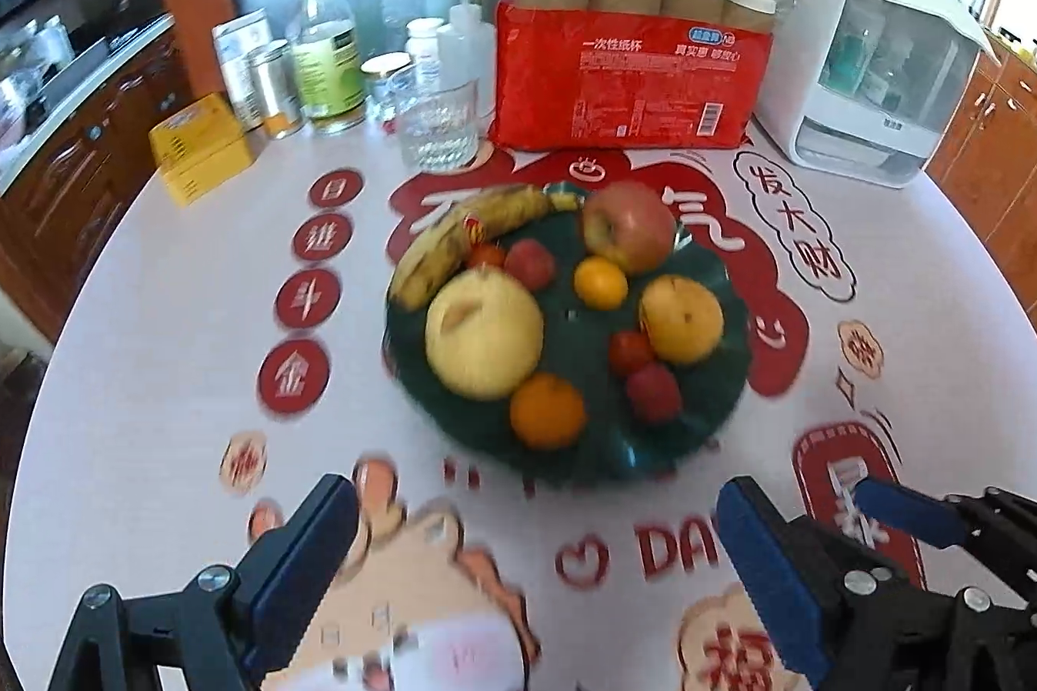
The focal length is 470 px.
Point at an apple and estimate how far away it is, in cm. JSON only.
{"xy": [626, 221], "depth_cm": 30.2}
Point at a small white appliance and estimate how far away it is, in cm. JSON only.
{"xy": [874, 55], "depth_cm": 34.2}
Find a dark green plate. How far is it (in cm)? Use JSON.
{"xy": [618, 447], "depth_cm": 25.9}
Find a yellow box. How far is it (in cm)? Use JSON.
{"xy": [198, 148], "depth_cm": 37.2}
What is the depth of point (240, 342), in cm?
30.1
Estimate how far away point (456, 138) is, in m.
0.399
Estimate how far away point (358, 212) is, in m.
0.380
